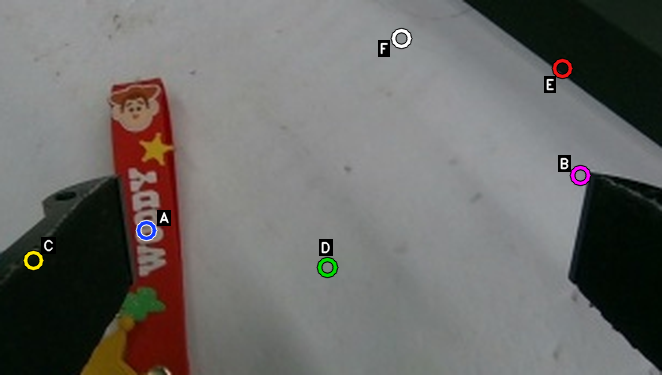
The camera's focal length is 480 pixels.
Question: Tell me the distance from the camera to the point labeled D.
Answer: 0.149 m

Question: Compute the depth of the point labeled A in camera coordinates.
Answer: 0.140 m

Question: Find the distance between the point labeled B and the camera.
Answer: 0.170 m

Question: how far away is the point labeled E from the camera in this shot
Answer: 0.186 m

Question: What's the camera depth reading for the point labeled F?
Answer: 0.188 m

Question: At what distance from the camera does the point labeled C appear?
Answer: 0.063 m

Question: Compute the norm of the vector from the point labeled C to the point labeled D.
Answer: 0.096 m

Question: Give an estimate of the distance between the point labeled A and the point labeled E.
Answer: 0.163 m

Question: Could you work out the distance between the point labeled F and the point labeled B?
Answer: 0.082 m

